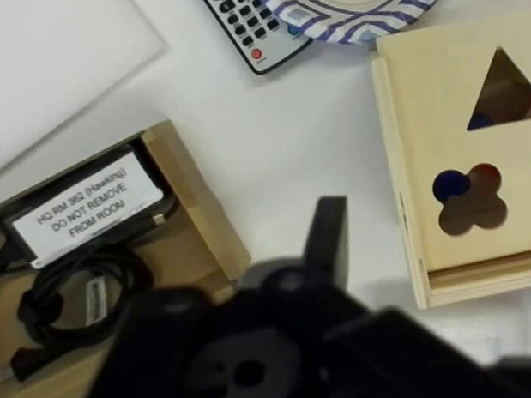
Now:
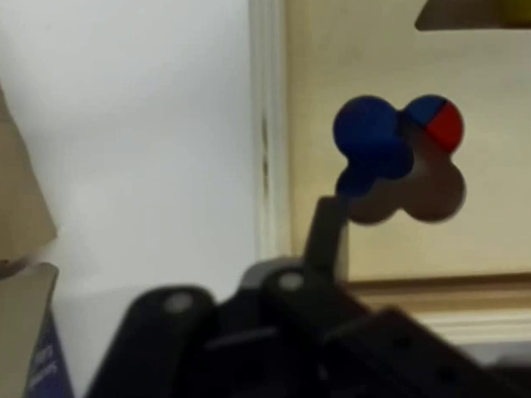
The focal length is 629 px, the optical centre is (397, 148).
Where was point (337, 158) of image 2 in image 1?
[437, 205]
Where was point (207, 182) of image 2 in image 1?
hidden
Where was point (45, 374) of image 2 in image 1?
hidden
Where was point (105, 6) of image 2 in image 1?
[255, 110]
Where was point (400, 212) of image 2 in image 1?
[474, 226]
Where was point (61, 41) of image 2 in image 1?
[232, 137]
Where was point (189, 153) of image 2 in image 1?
[323, 194]
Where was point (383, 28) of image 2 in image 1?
[451, 134]
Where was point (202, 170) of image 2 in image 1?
hidden
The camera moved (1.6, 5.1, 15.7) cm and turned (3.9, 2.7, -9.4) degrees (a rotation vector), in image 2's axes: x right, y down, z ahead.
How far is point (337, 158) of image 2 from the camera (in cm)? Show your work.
Match in image 1: (437, 205)
Lens distortion: small
With the camera's turn undone = (437, 205) rotated by (-3.9, -2.7, 9.4) degrees = (394, 252)
Disparity in y = 252 - 158 = 94 px
Pixels from centre = 252 - 148 = 104 px
Depth = (focal length × move down - pixels from centre × move ahead) / disparity = (629 × 5.1 - 104 × 15.7) / 94 = (3207.9 - 1632.8) / 94 = 1575.1 / 94 = 16.8 cm
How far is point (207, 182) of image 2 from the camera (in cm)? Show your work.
Match in image 1: hidden, so can't triangulate
Depth by eye ≈ 30.3 cm
